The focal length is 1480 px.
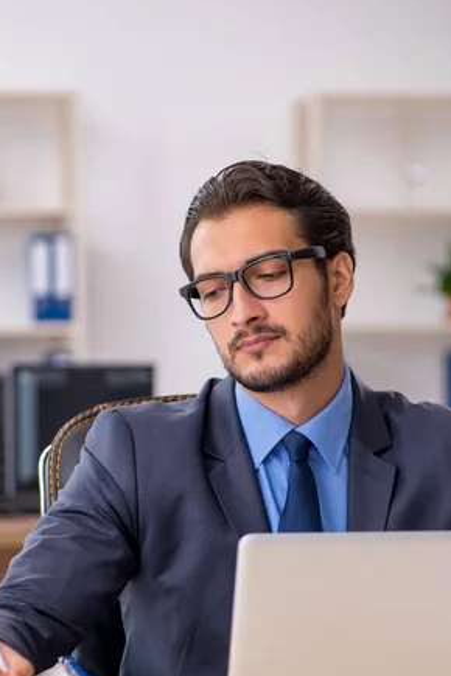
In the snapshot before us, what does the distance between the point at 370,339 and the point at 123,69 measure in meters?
1.48

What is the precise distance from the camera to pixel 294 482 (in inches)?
75.6

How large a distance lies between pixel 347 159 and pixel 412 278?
21.9 inches

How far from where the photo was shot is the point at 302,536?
1341mm

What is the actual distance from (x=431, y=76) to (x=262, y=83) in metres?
0.72

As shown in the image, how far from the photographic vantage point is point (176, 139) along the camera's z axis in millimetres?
5951

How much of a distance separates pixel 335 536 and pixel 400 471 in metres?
0.61

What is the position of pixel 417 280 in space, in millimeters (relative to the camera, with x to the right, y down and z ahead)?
(786, -235, 6048)

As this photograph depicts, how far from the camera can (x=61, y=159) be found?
232 inches

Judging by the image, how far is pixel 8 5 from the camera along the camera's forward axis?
232 inches

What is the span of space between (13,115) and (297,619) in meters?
4.74

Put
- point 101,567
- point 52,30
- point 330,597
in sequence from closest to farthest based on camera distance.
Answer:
point 330,597
point 101,567
point 52,30

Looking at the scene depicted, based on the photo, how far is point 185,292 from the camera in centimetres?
192

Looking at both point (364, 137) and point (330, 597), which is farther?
point (364, 137)

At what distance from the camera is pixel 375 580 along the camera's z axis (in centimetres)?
136

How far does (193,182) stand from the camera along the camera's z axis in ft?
19.6

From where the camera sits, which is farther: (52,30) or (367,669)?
(52,30)

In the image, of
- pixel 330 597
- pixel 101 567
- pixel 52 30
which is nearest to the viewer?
pixel 330 597

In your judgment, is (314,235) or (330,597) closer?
(330,597)

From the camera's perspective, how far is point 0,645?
155cm

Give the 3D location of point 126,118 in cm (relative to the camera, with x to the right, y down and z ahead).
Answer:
(-40, -88, 593)

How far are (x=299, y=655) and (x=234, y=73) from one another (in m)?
4.80

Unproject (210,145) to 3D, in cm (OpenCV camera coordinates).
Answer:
(-6, -78, 597)
